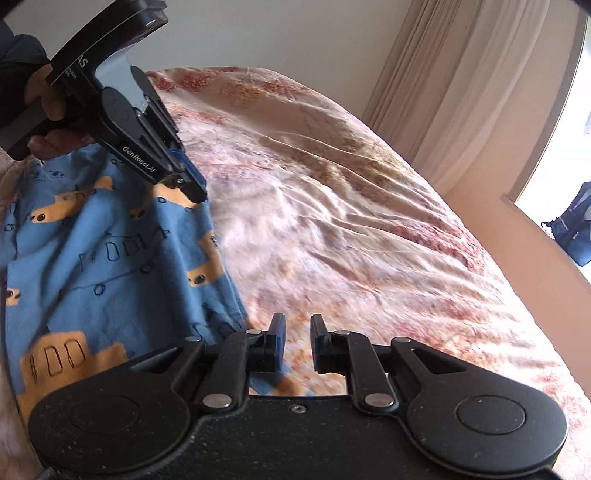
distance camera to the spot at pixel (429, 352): 76 millimetres
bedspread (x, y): (369, 221)
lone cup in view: no
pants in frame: yes
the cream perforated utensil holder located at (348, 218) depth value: no cream perforated utensil holder in view
